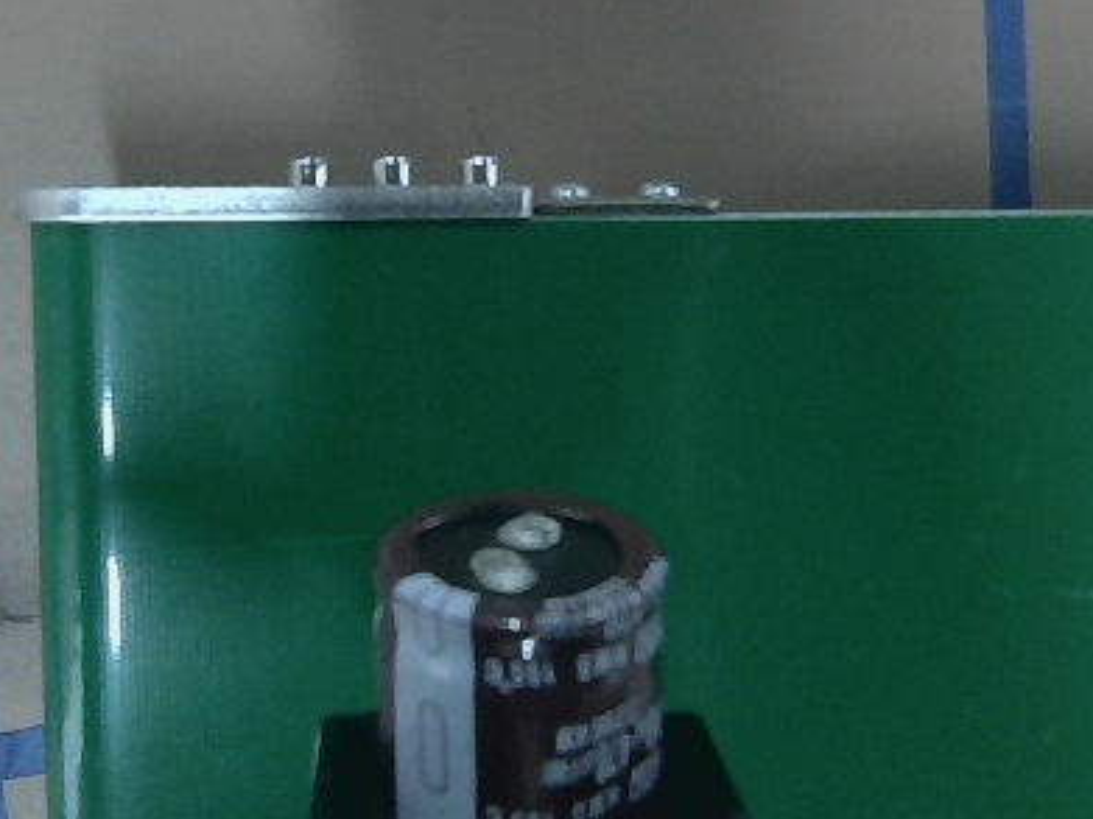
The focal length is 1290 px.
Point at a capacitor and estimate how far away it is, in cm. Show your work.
Pixel: (524, 733)
Endpoints: (381, 746), (663, 746)
Size in pixels = 663 - 381 = 282 px
Actual size ≈ 3.0 cm
Depth = focal length * actual size / size in pixels = 1290 * 3.0 / 282 = 13.7 cm
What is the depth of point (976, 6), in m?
0.298
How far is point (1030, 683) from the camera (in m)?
0.237
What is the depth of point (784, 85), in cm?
29.3
